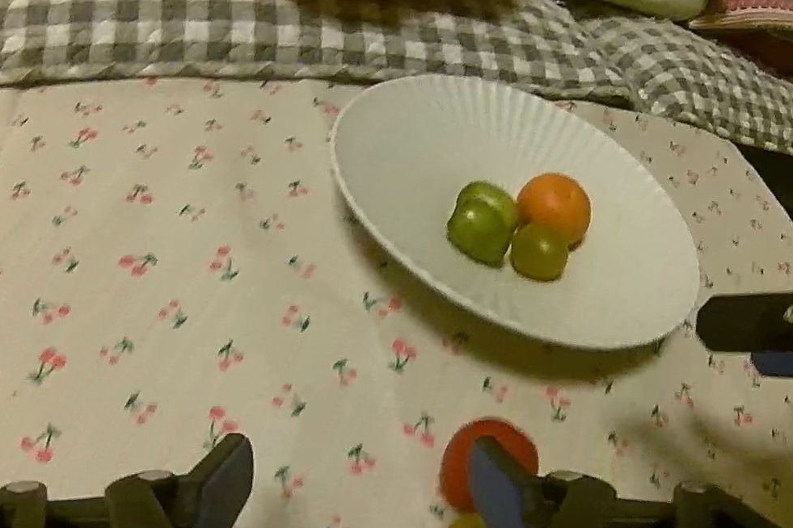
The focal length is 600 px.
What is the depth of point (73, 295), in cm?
24.6
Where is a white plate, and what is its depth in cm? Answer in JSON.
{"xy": [407, 144], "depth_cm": 33.1}
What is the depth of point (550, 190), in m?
0.313
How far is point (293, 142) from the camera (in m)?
0.345
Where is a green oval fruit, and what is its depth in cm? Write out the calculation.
Pixel: (537, 253)
Opposite edges: (511, 245), (567, 261)
Apparent size = sqrt((567 - 511)**2 + (261 - 245)**2) = 58 px
Real size ~ 3.1 cm
Distance from the camera = focal length * real size / apparent size = 600 * 3.1 / 58 = 32.1 cm
